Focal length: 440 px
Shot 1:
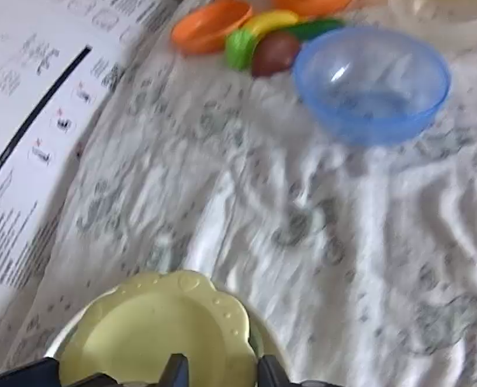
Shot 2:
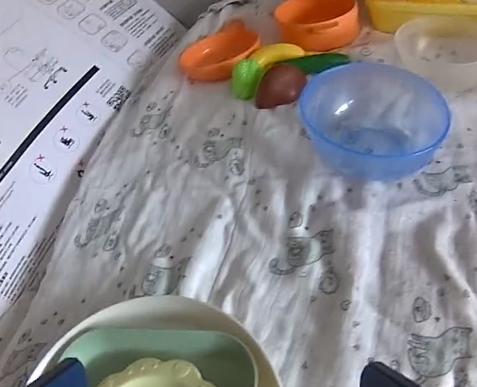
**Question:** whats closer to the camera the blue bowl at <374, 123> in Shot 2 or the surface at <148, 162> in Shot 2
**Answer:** the blue bowl at <374, 123> in Shot 2

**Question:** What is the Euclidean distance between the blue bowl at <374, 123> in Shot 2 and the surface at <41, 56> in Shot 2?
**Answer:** 413 millimeters

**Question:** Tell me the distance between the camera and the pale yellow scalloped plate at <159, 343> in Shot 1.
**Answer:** 168 millimeters

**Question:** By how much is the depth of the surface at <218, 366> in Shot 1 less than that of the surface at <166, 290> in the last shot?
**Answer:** 141 millimeters

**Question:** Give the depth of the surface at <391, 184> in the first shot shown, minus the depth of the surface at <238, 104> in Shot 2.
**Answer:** -147 millimeters

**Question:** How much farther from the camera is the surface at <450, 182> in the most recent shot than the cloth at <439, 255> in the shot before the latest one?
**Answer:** 52 millimeters

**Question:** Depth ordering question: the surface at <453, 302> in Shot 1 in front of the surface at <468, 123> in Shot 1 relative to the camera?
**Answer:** yes

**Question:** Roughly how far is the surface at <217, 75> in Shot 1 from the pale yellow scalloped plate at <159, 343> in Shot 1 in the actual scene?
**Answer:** 302 millimeters

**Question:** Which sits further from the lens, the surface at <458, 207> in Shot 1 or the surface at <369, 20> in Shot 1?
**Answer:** the surface at <369, 20> in Shot 1

